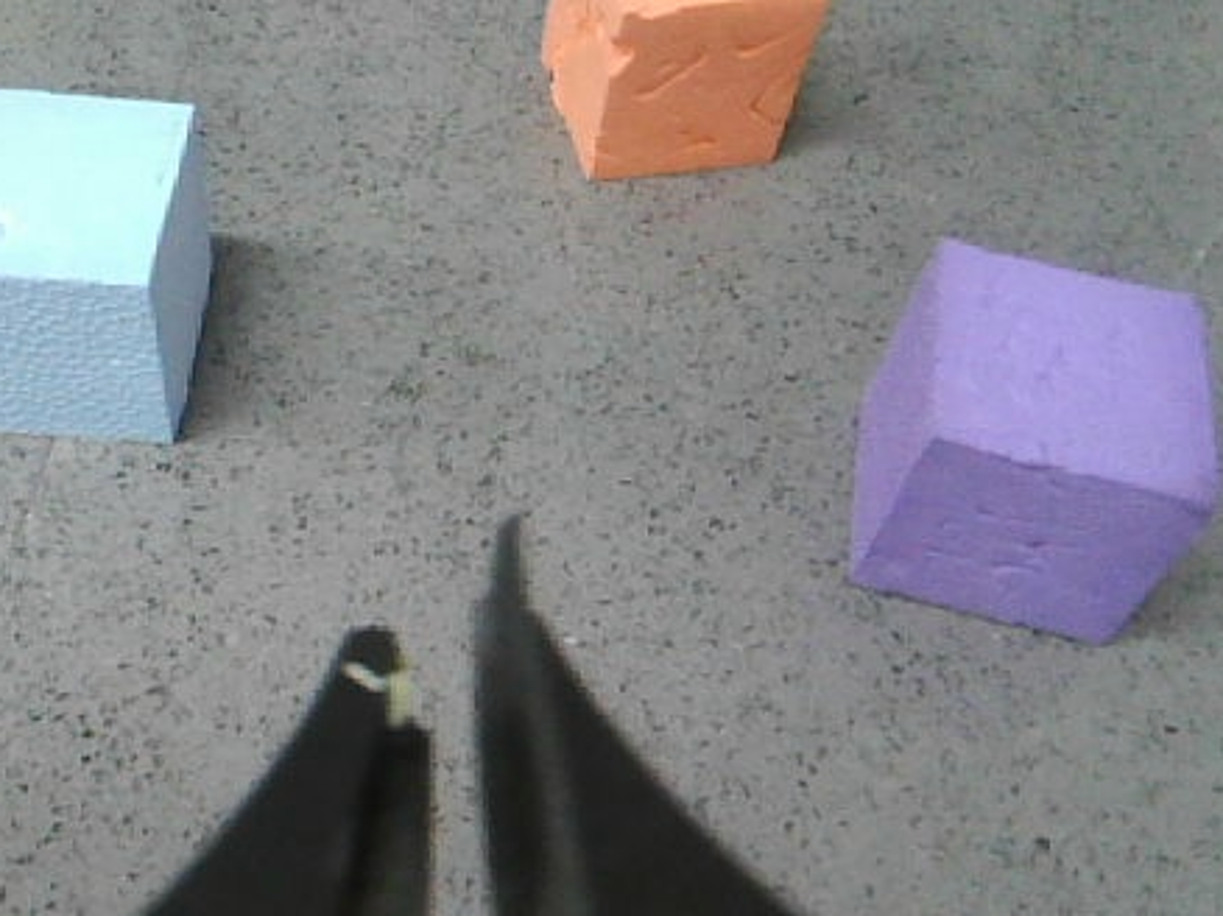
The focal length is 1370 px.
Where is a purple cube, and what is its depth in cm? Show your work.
Position in the image: (1040, 478)
Edge pixels: (862, 405), (1219, 486)
Size in the image = sqrt((1219 - 862)^2 + (486 - 405)^2) = 366 px
True size: about 8.3 cm
Distance from the camera = focal length * true size / size in the image = 1370 * 8.3 / 366 = 31.1 cm
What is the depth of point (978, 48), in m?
0.464
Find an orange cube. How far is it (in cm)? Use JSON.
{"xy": [688, 4], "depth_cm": 37.0}
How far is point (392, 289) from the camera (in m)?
0.383
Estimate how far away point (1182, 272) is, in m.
0.400
